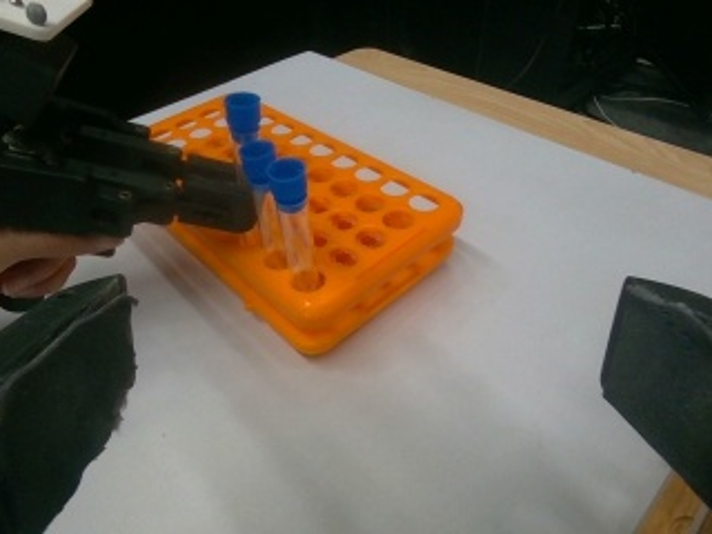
Input: For this image, determine the depth of pixel <78, 441>. Report lengths in meters. Just the number.
Output: 0.069
Input: Kindly provide the distance between pixel <172, 170> and pixel <212, 139>. Report lengths in meters. Just the number.
Output: 0.124
Input: camera to pixel <559, 321> distance pls
Report lengths in meters. Just the number.
Output: 0.283
Input: Give the depth of pixel <675, 114> relative to the camera. Report lengths in meters. Just the number.
Output: 1.698
Input: What is the depth separation between pixel <212, 139> and pixel <550, 41>, the farther of the two, in meters? Just the number.
Output: 1.067
